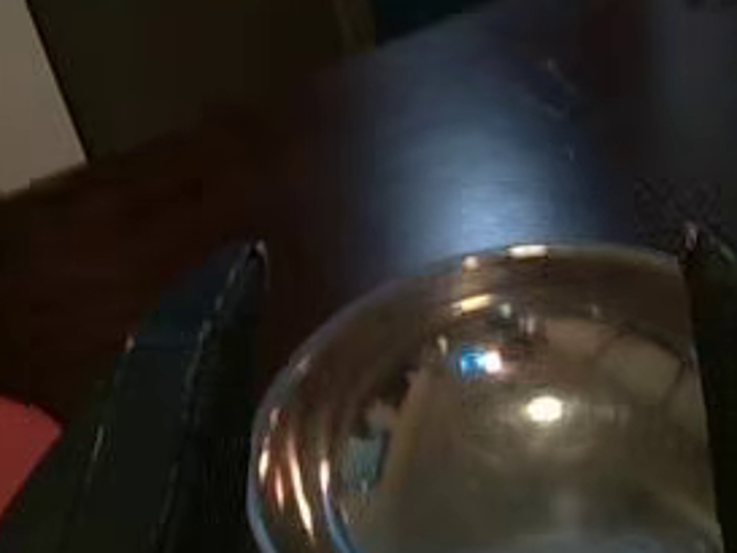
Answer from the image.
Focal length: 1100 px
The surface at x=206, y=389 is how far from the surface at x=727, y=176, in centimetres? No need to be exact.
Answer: 47 cm.
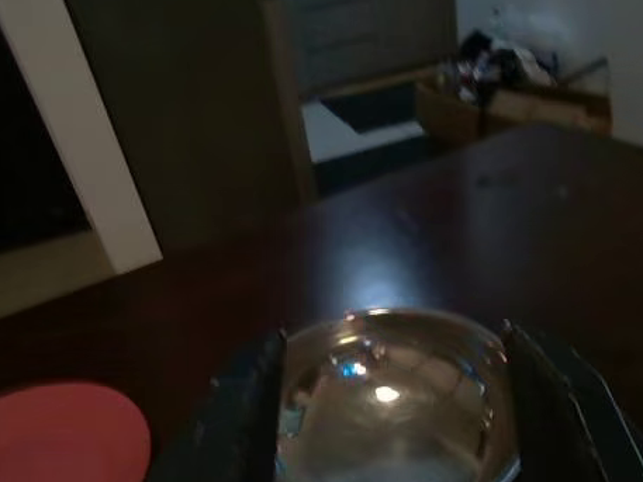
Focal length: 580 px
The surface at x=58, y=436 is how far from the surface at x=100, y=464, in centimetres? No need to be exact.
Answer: 6 cm.
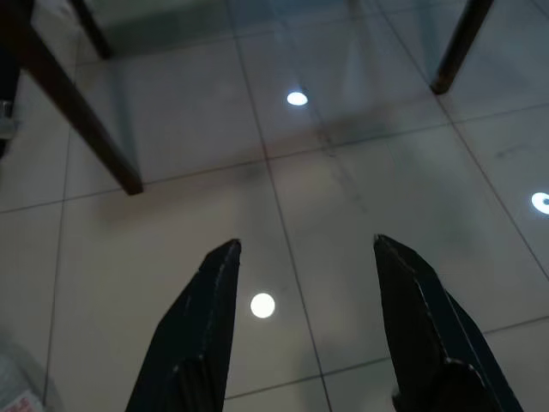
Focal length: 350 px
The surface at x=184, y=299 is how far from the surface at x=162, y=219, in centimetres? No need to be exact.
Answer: 83 cm.
